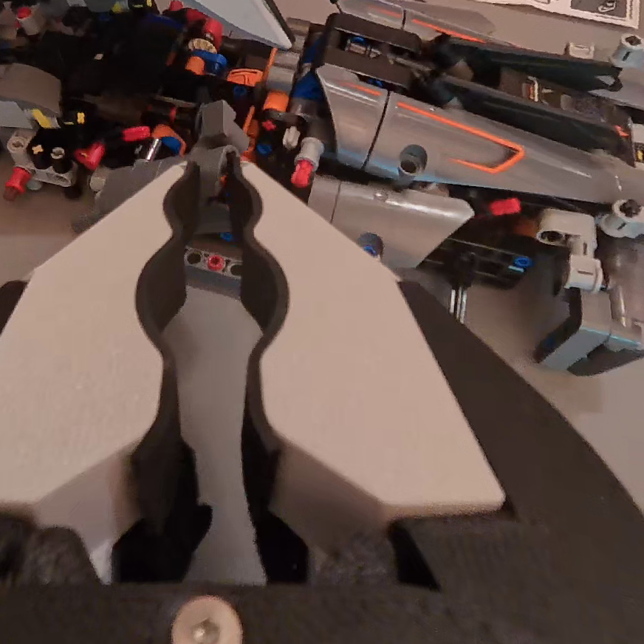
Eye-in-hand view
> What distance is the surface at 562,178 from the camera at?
The surface at 562,178 sits about 7.1in away.
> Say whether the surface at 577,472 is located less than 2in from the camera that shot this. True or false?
False.
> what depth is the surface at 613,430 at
I'd say 8.3in.
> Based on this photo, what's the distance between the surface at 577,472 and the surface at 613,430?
Just about 5.7in.
